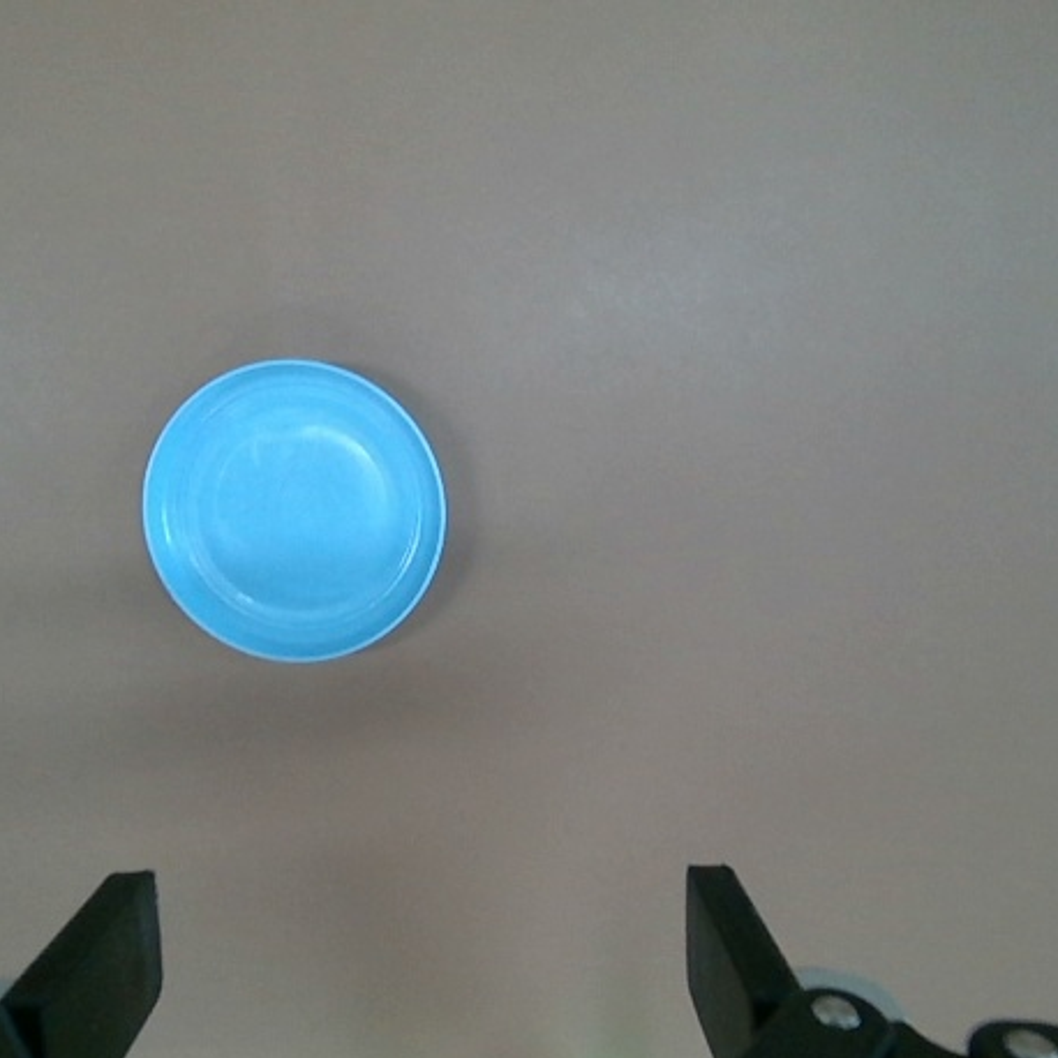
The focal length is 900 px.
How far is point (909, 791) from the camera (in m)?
0.628
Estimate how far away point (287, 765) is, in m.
0.638
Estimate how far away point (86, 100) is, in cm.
56.7
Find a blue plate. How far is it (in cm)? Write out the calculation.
Location: (294, 495)
Edge pixels: (144, 510), (444, 510)
Span in the image = 444 - 144 = 300 px
True span ≈ 19.7 cm
Distance = focal length × true span / span in the image = 900 × 19.7 / 300 = 59.1 cm
